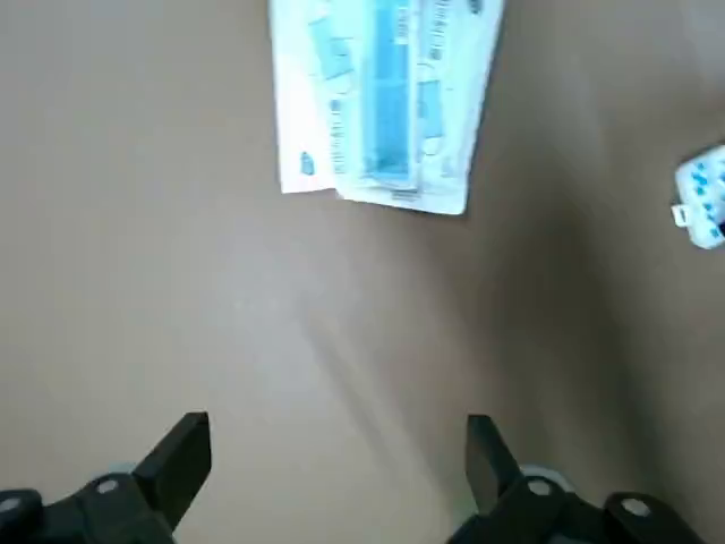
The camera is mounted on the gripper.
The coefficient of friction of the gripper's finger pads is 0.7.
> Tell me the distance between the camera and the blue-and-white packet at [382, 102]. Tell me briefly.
About 45.5 centimetres.
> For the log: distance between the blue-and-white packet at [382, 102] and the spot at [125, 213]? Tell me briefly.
Looks like 30.6 centimetres.
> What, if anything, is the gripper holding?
The gripper is not holding anything, as the space between its open fingers is empty.
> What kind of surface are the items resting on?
The items are resting on a plain, smooth, brownish-beige surface.
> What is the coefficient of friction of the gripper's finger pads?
The coefficient of friction of the gripper's finger pads is 0.7.
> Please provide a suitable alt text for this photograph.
A robot gripper's two black fingers are seen above a brownish surface with a blue-and-white packet and a small white item with blue marks.
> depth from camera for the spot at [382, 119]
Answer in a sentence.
It's 46.0 centimetres away.
